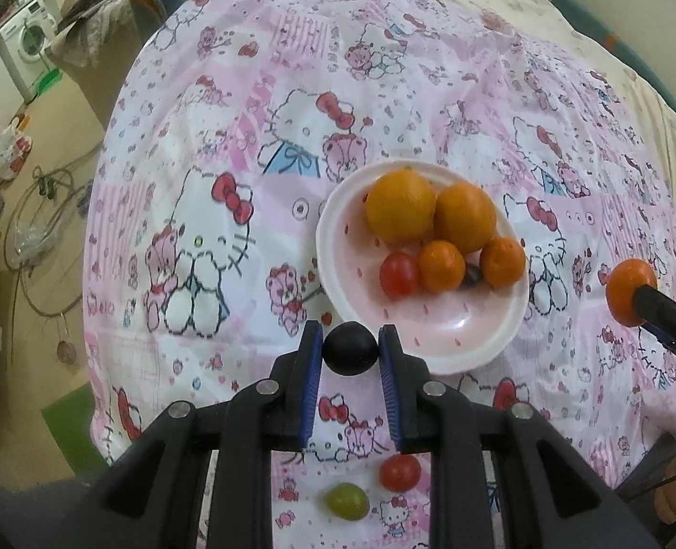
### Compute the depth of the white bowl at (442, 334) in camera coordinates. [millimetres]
~228 millimetres

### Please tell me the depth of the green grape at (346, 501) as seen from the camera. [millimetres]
~157 millimetres

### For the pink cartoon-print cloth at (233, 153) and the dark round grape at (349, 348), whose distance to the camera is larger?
The pink cartoon-print cloth

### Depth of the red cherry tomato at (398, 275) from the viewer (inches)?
~8.7 inches

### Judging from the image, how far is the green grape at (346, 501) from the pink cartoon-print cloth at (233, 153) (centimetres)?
~29.2 centimetres

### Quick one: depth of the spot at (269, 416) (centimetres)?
~7.3 centimetres

